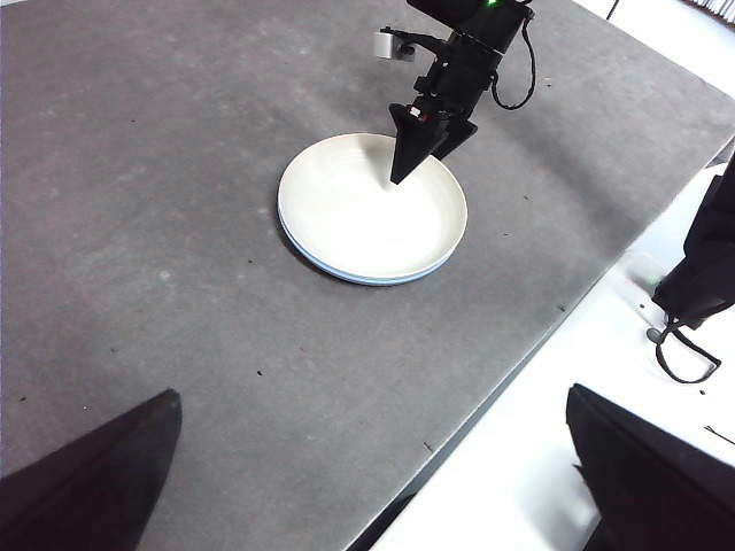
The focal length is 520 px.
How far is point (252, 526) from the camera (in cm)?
38.6
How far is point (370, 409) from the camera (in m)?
0.453
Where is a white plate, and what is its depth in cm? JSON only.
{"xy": [356, 212], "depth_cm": 56.5}
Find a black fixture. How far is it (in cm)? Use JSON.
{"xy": [699, 263], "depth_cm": 50.0}
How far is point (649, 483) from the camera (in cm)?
9.0
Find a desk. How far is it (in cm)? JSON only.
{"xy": [137, 172], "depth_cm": 56.1}
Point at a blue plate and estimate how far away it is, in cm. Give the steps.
Pixel: (345, 276)
Endpoints: (284, 169), (454, 250)
Apparent span = √((454 − 284)² + (250 − 169)²) = 188 px
Physical span ≈ 20.1 cm
Distance = focal length × physical span ÷ apparent span = 520 × 20.1 ÷ 188 = 55.6 cm
